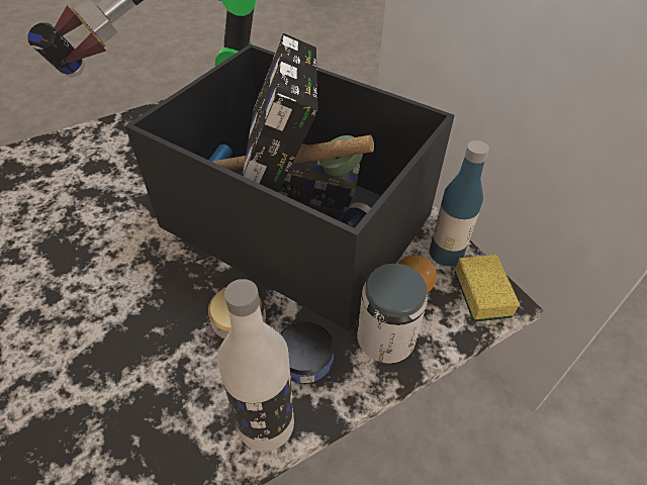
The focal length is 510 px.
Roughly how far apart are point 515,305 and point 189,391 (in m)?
0.497

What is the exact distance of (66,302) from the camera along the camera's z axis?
80.7 centimetres

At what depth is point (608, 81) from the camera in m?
0.894

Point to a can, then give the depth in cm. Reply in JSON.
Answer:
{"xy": [308, 352], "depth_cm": 71.4}

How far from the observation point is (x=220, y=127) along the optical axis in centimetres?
93.6

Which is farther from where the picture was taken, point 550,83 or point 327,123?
point 550,83

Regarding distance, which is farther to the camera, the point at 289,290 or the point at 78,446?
the point at 289,290

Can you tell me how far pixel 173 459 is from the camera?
2.130 feet

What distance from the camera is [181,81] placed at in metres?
2.634

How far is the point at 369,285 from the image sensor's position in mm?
668

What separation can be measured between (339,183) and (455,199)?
182 millimetres

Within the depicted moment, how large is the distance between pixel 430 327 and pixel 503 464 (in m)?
0.831

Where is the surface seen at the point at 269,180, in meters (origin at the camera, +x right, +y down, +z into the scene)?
(-0.079, -0.090, 0.733)

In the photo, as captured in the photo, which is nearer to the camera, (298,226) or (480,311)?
(298,226)

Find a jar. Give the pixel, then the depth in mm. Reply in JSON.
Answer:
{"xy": [55, 49], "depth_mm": 1057}

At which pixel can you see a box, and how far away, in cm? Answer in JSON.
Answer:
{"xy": [282, 113], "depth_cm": 66.1}

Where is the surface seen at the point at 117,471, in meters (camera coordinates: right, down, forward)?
(-0.260, 0.290, 0.639)

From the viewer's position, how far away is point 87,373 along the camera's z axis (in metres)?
0.727

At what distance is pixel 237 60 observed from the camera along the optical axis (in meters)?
0.895

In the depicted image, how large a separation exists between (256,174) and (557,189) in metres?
0.698
